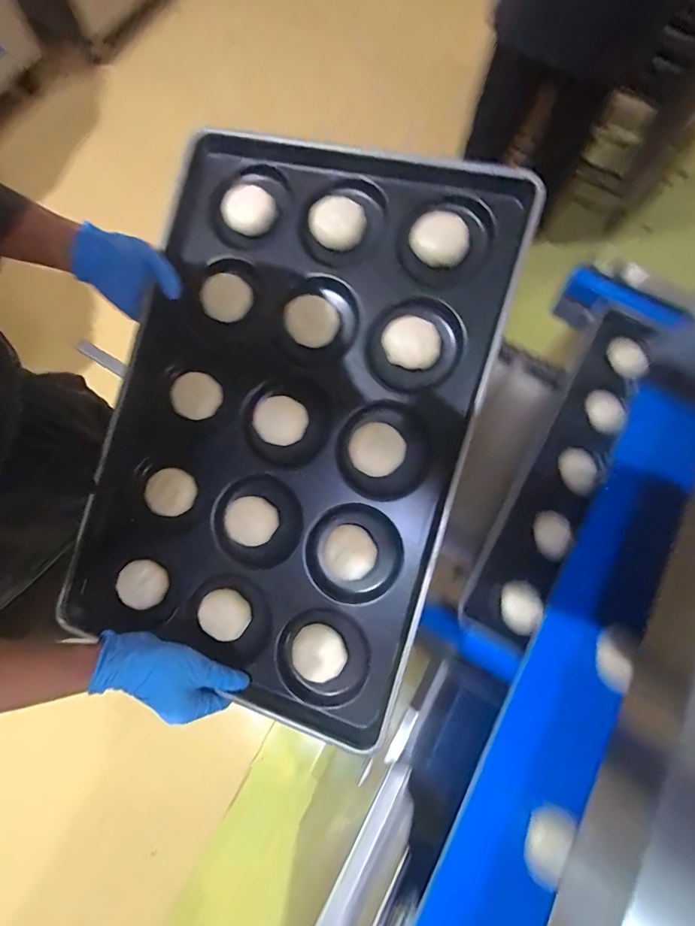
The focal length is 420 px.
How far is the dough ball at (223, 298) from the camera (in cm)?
50.7
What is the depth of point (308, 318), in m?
0.457
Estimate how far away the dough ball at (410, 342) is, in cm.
45.2
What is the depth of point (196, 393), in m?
0.491
